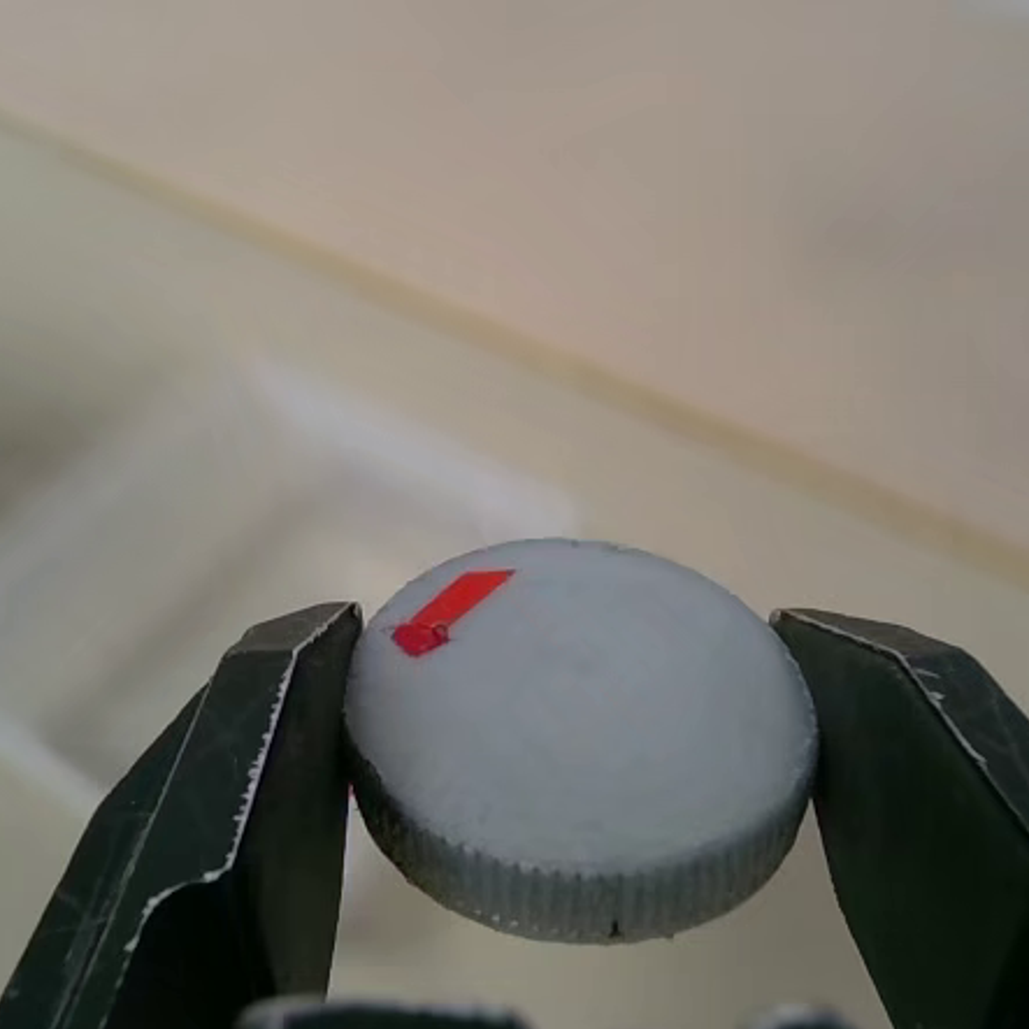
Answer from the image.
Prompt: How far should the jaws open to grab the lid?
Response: 4.4 centimetres

